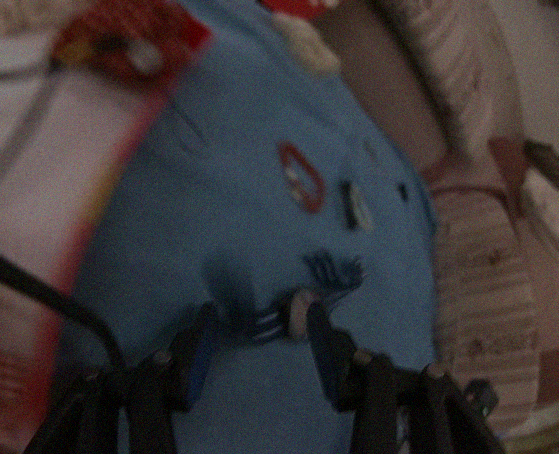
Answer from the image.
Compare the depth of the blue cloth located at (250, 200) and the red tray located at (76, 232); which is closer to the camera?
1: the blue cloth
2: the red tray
2
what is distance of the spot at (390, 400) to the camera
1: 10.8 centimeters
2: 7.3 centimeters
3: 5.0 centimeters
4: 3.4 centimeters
3
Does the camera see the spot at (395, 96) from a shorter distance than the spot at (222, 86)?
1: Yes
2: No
2
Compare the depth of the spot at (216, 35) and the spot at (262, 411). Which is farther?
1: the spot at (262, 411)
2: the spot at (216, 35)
2
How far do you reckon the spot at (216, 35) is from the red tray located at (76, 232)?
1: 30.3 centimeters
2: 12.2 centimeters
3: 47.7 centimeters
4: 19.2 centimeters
4
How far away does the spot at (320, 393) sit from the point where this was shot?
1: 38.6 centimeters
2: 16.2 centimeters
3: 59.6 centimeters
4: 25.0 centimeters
2
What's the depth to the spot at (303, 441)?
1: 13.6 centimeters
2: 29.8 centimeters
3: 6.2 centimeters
1
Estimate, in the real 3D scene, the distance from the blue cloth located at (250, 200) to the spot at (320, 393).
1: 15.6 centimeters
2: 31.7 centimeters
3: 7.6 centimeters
1
